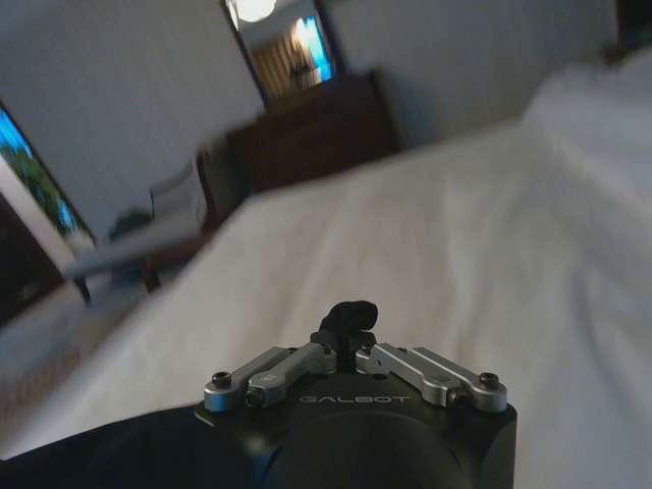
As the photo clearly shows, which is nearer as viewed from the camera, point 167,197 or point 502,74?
point 502,74

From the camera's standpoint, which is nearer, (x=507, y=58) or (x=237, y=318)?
(x=237, y=318)

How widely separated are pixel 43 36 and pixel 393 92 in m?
2.961

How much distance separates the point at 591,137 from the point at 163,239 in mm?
2969

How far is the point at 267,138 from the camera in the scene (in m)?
2.892

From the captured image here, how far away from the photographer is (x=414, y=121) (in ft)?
10.281

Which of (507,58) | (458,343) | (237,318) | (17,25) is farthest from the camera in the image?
(17,25)

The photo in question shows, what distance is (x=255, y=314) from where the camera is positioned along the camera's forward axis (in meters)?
0.733

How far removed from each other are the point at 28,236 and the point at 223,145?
301.3cm

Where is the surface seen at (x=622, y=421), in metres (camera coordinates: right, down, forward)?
(0.251, 0.145, 0.328)

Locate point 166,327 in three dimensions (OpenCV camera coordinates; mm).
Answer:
(-333, 175, 859)

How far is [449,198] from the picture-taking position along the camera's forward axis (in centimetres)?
86.7

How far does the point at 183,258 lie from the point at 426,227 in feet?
3.877

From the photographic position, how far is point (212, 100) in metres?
3.331

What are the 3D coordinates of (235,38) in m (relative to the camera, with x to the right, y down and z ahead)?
(-0.651, -1.598, 3.035)

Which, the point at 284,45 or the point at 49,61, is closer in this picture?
the point at 284,45

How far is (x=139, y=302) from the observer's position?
3058 millimetres

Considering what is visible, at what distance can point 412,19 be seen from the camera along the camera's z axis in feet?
9.297

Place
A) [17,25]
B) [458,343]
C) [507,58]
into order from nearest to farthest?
[458,343] < [507,58] < [17,25]

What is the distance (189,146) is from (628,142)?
11.147 ft

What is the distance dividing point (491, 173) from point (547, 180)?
15.1 cm

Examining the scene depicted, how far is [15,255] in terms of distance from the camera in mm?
4264

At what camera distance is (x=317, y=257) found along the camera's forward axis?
863 millimetres
